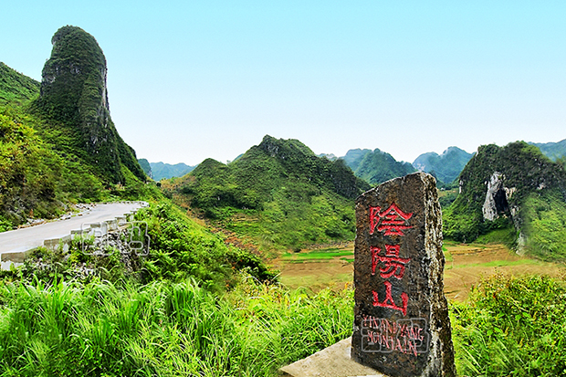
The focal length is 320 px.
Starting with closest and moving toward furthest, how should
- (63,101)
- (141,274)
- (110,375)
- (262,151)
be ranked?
1. (110,375)
2. (141,274)
3. (63,101)
4. (262,151)

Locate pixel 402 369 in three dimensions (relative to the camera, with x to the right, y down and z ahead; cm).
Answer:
(83, 126, 221)

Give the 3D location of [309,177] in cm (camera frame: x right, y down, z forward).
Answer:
(358, -146, 4209)

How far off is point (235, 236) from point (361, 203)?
20.9m

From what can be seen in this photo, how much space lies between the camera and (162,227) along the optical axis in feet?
20.2

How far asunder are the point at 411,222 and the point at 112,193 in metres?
17.9

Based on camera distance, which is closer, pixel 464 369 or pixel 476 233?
pixel 464 369

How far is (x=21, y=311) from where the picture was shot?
2.02 metres

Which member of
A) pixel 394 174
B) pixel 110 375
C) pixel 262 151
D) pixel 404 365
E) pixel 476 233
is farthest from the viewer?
pixel 394 174

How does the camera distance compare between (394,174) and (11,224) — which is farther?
(394,174)

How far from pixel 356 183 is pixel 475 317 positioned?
41.6 meters

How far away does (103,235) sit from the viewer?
4.57 m

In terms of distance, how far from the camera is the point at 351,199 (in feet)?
137

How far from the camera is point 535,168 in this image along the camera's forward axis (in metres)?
30.4

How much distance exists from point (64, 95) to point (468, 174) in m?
42.2

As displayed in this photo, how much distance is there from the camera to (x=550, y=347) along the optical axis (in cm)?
202

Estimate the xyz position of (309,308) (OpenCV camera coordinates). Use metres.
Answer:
(0.25, 1.11, 2.93)

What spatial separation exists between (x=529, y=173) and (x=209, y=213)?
31058 mm

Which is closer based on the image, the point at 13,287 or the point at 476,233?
the point at 13,287

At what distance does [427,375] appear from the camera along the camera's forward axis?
2.11 meters

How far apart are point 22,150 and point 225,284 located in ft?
17.2

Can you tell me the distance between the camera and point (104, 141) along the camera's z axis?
23.5 m

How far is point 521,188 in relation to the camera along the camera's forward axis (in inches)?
1210
